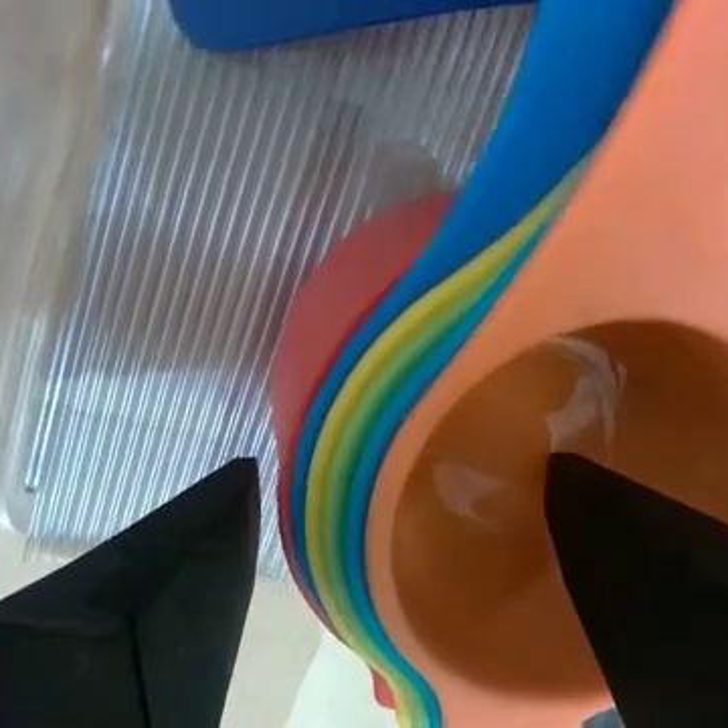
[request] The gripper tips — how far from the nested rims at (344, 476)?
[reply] Around 30 mm.
